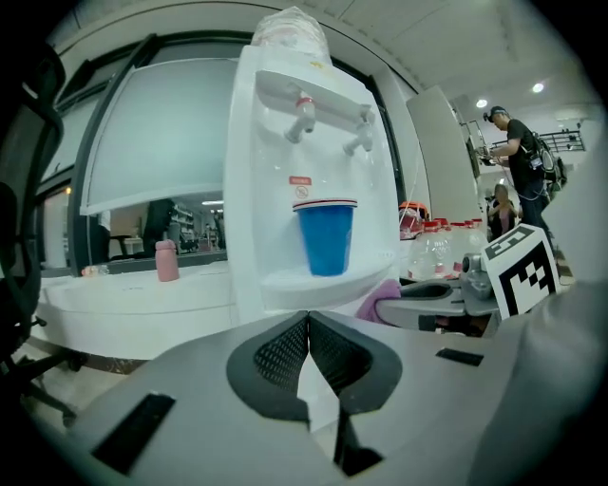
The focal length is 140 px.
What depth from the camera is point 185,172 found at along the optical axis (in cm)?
60.4

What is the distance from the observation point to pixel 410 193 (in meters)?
1.19

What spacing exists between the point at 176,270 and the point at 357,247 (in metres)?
0.57

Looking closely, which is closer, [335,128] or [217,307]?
[335,128]

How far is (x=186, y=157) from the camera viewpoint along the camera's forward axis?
59.7 cm

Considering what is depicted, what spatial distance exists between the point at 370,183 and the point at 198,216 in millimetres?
929

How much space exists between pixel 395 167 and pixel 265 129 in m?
1.60

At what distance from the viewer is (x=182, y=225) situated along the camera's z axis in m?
0.73

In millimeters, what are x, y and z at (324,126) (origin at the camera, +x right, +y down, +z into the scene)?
(34, -200, 207)

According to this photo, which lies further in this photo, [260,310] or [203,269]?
[203,269]

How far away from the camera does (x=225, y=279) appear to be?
1.432 ft

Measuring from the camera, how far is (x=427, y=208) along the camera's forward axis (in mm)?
1055

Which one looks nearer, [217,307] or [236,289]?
[236,289]

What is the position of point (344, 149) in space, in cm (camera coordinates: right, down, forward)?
(7.1, -16.6, 22.5)

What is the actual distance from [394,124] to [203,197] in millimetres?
1928

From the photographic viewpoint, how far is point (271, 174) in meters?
0.17

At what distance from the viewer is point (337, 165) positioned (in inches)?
8.63

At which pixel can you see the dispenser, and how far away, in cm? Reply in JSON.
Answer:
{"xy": [304, 172], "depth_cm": 19.3}
